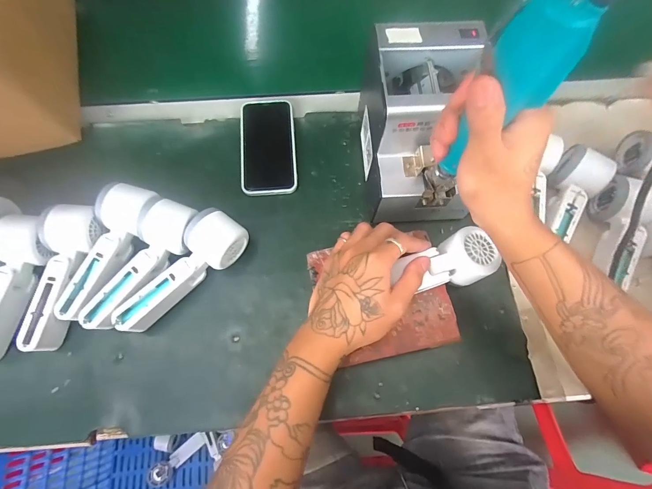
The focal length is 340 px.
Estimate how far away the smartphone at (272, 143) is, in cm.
47.8
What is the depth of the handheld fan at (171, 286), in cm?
39.5
